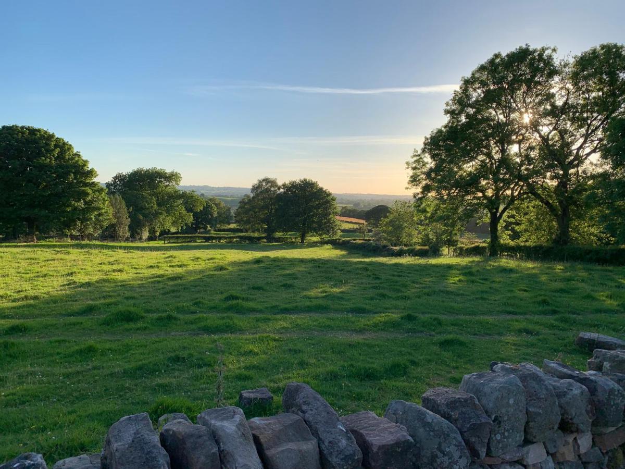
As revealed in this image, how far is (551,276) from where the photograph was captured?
64.7ft

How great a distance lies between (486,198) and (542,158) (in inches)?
199

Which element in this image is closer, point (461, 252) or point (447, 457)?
point (447, 457)

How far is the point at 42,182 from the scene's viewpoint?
125 ft

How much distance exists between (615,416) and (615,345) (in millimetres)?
5293

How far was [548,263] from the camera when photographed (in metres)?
25.0

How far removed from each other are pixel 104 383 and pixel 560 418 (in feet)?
24.3

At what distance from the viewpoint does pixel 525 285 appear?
56.8ft

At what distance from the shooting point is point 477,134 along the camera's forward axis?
105 ft

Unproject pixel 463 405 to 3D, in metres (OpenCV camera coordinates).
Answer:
(1.53, 1.74, 3.77)

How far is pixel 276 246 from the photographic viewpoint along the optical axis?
57.0 metres

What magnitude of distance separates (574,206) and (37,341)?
36061 mm

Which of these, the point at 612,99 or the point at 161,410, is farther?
the point at 612,99

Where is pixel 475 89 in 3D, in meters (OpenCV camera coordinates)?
(14.41, -12.84, 32.84)

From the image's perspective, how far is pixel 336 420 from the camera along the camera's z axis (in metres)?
3.59

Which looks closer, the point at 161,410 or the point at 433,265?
the point at 161,410

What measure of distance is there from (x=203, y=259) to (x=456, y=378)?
2341 centimetres

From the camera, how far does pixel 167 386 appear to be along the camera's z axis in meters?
6.98

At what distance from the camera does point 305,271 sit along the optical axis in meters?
21.9

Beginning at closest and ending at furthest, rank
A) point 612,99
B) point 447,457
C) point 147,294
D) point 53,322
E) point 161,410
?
point 447,457, point 161,410, point 53,322, point 147,294, point 612,99

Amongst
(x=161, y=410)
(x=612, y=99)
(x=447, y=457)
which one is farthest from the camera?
(x=612, y=99)

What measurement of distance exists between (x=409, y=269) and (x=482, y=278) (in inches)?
188

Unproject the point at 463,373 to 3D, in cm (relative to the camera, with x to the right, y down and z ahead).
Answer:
(314, 289, 771)
